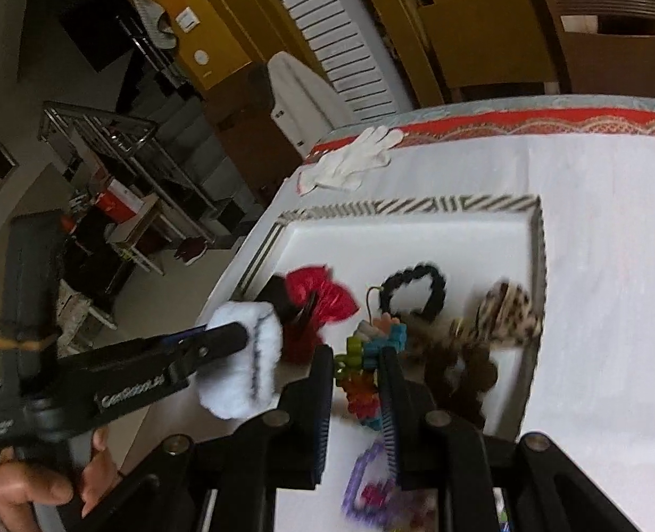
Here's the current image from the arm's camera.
**Tell me the distance from the viewpoint to the surface at (185, 364). No need to be exact. Answer in a sentence.**
From where the picture was taken, the surface at (185, 364) is about 0.14 metres away.

**From where this photo was taken, how far away is the surface at (579, 330)? No need to be exact. Answer in a sentence.**
The estimated depth of the surface at (579, 330) from the camera is 0.20 metres.

**The surface at (289, 50) or the surface at (86, 236): which one is farther away from the camera? Answer in a sentence.**
In this photo, of the surface at (289, 50) and the surface at (86, 236), the more distant one is the surface at (86, 236).

